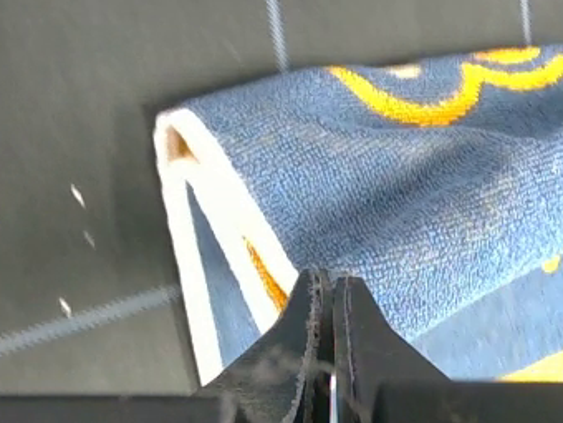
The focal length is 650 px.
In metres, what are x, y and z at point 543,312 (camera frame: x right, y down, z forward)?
(0.112, 0.043, 0.267)

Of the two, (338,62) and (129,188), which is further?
(338,62)

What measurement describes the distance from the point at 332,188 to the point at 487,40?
4.19 inches

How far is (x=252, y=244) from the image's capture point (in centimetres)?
17.5

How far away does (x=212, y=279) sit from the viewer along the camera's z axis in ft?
0.650

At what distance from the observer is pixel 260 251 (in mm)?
174

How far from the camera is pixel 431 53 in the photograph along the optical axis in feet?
0.760

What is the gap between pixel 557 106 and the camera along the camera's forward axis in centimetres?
23.3

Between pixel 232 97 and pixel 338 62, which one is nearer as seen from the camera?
pixel 232 97

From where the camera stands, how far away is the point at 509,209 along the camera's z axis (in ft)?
0.599

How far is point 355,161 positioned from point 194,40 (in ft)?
0.195

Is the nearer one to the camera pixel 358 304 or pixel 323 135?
pixel 358 304

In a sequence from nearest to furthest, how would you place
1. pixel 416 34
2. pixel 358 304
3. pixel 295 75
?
pixel 358 304 < pixel 295 75 < pixel 416 34

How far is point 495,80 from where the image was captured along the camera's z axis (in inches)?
8.90

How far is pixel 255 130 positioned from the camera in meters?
0.184

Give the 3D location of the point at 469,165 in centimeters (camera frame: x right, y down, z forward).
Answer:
(5.7, -1.4, 19.4)

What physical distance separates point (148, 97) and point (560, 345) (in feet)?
0.667

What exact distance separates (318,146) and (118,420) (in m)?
0.157

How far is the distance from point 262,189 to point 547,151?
9.1 centimetres

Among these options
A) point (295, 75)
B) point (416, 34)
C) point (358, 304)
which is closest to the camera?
point (358, 304)

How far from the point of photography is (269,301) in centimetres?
17.8

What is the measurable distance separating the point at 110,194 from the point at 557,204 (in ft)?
0.431

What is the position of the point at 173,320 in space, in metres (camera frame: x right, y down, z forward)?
(-0.032, 0.033, 0.201)
